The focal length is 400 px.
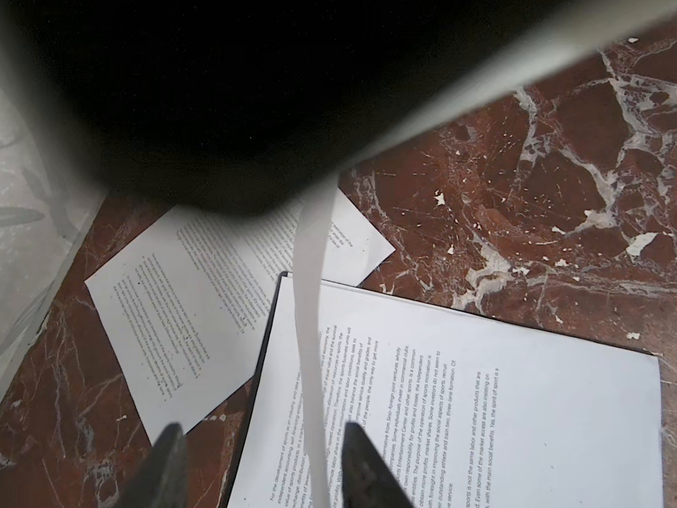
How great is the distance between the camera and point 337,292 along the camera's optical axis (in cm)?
40.5

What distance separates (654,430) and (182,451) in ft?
1.235

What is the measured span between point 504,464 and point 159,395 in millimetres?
309

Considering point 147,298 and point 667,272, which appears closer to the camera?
point 667,272

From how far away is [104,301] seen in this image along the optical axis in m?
0.440

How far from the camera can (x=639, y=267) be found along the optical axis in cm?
39.0

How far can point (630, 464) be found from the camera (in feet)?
1.146

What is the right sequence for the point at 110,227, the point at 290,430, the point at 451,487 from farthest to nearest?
the point at 110,227, the point at 290,430, the point at 451,487

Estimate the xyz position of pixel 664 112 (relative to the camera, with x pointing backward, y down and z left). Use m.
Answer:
(-0.424, -0.125, -0.292)

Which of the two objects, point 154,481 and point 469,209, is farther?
point 469,209

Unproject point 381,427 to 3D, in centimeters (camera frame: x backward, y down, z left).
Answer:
(-37.2, 13.4, -3.1)

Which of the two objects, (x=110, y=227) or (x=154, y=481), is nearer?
(x=154, y=481)

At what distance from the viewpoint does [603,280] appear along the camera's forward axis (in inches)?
15.33

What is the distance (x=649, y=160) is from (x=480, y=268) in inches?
6.79

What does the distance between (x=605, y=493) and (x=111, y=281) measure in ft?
1.575

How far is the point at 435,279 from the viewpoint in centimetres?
40.5

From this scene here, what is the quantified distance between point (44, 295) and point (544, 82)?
612 millimetres

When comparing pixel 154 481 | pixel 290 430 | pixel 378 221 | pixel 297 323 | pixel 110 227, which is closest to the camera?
pixel 154 481

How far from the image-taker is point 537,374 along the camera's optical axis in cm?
37.0

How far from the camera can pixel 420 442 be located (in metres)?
0.366

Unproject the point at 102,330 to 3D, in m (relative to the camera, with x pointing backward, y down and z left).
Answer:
(-0.432, 0.082, 0.271)

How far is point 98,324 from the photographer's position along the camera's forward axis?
43.4 centimetres

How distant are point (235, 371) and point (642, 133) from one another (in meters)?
0.433
